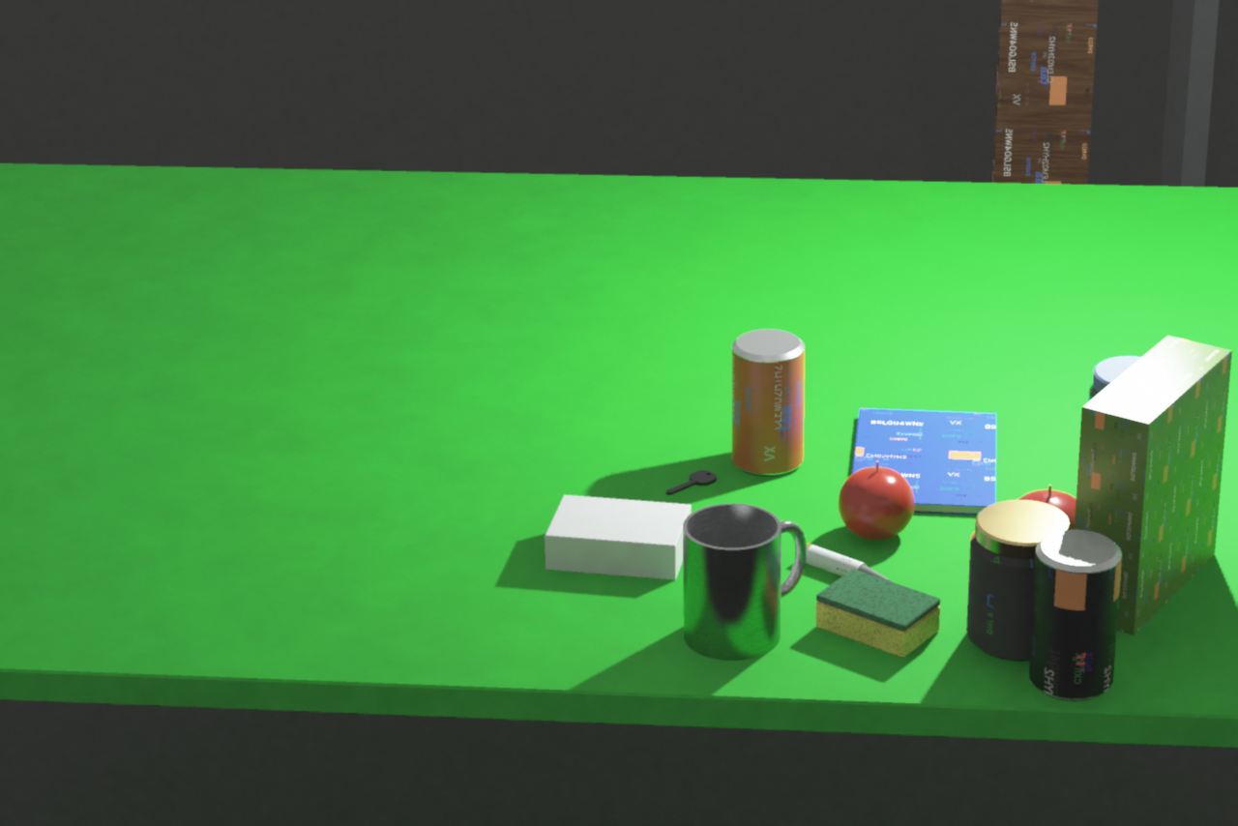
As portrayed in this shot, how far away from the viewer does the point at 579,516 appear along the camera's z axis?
2397mm

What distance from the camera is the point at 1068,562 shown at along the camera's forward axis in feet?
6.984

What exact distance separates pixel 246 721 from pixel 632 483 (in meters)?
1.193

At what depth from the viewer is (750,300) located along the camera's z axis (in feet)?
9.496

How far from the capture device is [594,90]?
18.796 feet

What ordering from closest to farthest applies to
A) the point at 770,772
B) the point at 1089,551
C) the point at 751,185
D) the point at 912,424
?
the point at 1089,551
the point at 912,424
the point at 751,185
the point at 770,772

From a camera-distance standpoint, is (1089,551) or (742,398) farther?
(742,398)

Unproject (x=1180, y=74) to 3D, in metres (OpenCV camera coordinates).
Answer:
(0.895, -0.539, 4.420)

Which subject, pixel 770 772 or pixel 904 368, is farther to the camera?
pixel 770 772

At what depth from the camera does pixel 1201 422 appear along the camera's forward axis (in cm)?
228.1

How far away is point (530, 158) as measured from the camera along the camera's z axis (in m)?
5.380

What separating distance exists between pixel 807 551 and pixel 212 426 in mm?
623

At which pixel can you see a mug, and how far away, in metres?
(736,579), 2.210 metres

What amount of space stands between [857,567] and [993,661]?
16.5cm

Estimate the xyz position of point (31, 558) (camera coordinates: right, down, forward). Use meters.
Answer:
(-0.512, 0.127, 2.418)

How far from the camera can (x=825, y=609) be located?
227.2cm

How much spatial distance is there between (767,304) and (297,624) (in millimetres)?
771

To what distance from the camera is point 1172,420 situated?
222.3cm
